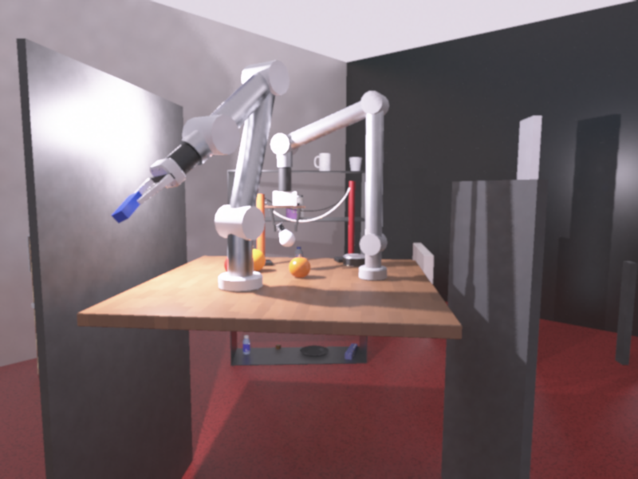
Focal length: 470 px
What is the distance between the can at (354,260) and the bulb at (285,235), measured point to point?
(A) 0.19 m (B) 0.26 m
B

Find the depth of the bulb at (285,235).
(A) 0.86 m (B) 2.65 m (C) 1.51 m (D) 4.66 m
C

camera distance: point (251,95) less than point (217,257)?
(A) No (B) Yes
B

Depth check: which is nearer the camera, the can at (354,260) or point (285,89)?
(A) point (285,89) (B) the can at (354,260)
A

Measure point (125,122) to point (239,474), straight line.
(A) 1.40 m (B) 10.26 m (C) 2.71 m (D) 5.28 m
A

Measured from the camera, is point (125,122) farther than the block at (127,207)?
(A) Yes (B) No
A

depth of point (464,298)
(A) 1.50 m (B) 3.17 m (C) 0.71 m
A

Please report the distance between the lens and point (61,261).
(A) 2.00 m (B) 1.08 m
B

